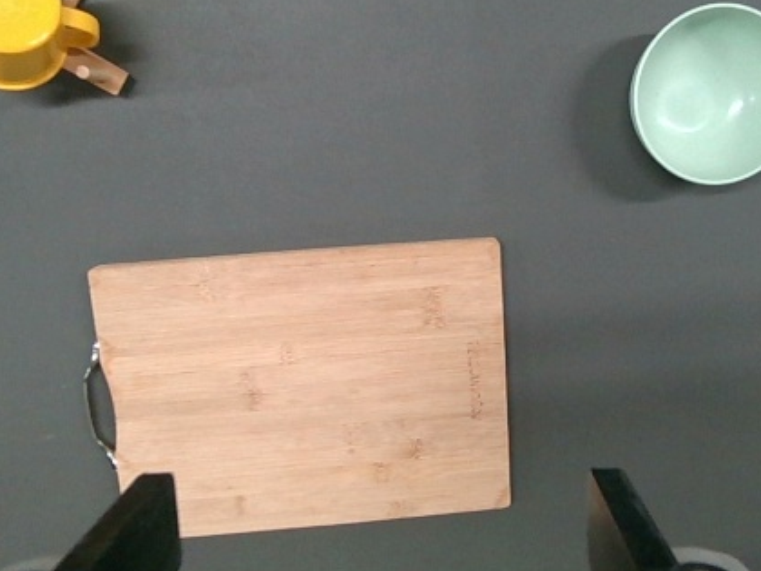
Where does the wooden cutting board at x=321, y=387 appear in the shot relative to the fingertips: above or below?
Above.
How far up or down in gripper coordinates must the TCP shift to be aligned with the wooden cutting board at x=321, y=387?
8.8 cm down.
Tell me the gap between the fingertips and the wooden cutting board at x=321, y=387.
43.1 cm.
